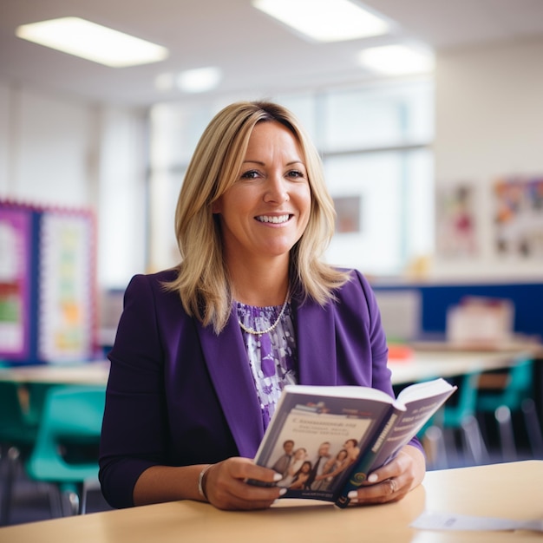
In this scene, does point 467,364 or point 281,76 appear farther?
point 281,76

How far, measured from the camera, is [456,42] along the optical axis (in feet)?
24.7

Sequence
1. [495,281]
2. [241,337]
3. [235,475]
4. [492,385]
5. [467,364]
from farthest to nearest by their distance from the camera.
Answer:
[495,281] → [492,385] → [467,364] → [241,337] → [235,475]

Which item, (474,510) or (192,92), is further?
(192,92)

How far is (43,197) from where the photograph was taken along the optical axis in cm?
917

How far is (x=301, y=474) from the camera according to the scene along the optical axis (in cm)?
146

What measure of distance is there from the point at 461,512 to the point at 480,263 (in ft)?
20.7

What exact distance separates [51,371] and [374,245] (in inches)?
190

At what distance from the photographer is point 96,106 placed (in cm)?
984

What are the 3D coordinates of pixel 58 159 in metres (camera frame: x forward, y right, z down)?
(9.43, -2.36, -1.25)

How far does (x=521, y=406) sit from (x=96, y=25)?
15.2ft

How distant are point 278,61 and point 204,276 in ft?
21.1

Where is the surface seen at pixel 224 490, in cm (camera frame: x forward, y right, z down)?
(149, -8, 38)

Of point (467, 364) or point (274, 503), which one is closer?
point (274, 503)

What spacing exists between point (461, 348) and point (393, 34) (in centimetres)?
271

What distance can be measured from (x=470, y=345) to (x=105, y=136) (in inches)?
205

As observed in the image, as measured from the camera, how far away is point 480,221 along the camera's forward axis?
7.64m

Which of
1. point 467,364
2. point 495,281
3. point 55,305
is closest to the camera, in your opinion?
point 467,364

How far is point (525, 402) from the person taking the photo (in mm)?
6766

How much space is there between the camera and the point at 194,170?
6.46 feet

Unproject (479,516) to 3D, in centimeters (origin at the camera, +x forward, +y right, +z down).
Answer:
(147, 36, 42)

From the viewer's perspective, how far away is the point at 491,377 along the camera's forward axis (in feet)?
20.4

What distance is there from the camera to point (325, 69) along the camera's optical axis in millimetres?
8422
